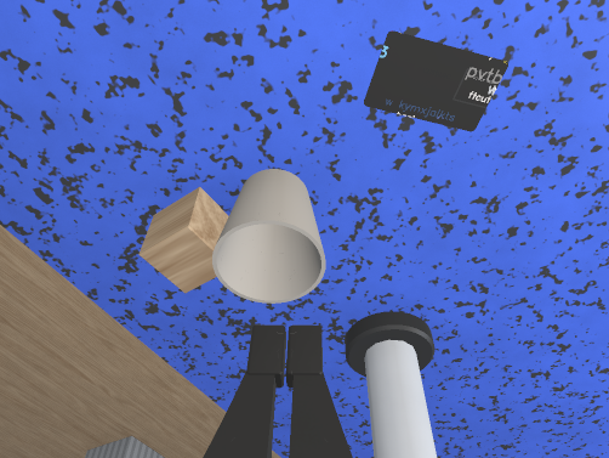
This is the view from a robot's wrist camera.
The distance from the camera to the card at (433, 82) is 34.8 centimetres.
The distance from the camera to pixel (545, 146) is 38.0 centimetres.
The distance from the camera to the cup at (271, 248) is 40.6 centimetres.
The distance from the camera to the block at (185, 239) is 37.3 centimetres.
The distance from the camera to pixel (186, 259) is 38.5 centimetres.
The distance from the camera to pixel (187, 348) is 53.5 centimetres.
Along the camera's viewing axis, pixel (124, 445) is 195.5 centimetres out.
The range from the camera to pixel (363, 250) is 44.7 centimetres.
